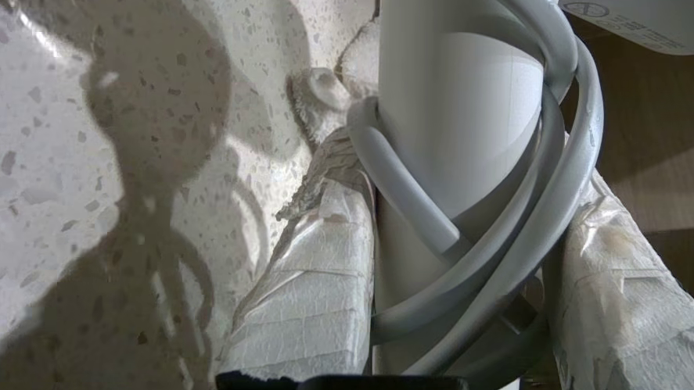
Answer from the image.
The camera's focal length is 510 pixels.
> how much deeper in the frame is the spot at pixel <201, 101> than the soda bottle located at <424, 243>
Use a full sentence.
I can't find the soda bottle in this picture.
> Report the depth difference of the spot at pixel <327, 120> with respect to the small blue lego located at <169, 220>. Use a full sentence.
I can't answer that: there isn't a small blue lego in the photo.
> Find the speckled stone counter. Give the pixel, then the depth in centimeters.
<25, 117>, 15.2 cm
